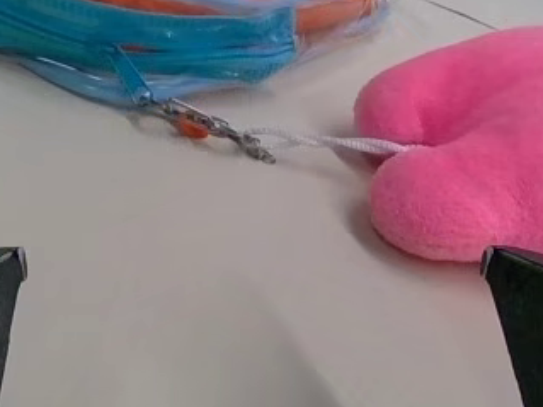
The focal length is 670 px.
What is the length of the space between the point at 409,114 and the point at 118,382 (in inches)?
4.72

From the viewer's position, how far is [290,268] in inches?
6.74

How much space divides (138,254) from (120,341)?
29 mm

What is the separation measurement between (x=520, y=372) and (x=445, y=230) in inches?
3.16

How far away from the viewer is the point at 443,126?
0.199 m

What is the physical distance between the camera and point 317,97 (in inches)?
9.71

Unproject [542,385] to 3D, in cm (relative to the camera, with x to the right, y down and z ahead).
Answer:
(3.4, 2.3, 8.8)

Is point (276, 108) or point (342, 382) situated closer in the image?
point (342, 382)

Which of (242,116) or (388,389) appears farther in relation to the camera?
(242,116)

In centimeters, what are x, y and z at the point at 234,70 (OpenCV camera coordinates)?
(-1.2, -4.2, 21.2)

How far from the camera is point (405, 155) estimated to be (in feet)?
0.614

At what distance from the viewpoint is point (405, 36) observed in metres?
0.321

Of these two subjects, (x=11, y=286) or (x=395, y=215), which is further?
(x=395, y=215)

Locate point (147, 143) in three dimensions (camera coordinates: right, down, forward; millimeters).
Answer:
(-38, -18, 201)

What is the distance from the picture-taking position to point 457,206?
0.570 ft

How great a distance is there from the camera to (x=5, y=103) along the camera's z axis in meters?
0.200

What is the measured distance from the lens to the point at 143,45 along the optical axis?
0.197m

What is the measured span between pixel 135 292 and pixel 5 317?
0.199ft

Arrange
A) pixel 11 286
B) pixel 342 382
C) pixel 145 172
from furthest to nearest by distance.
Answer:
pixel 145 172, pixel 342 382, pixel 11 286

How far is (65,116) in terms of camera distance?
0.202 metres

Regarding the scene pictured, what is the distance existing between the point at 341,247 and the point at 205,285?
0.043 metres

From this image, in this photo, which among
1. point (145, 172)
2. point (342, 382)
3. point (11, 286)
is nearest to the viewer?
point (11, 286)

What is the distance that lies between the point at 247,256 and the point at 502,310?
0.264 feet
